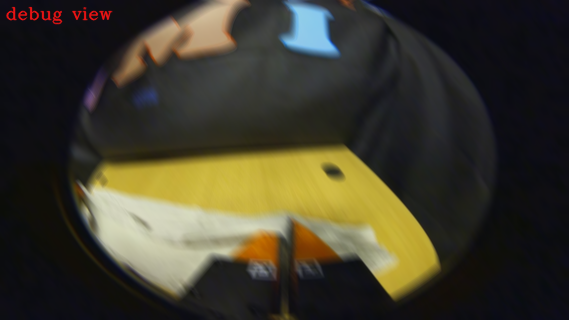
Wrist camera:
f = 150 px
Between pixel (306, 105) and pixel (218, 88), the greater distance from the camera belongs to pixel (306, 105).
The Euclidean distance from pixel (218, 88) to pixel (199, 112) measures 7.4 centimetres.
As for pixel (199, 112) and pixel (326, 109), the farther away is pixel (326, 109).
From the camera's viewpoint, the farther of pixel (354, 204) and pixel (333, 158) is pixel (333, 158).
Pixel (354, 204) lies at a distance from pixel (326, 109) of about 29.1 centimetres.
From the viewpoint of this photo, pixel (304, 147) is 47.3 centimetres away.
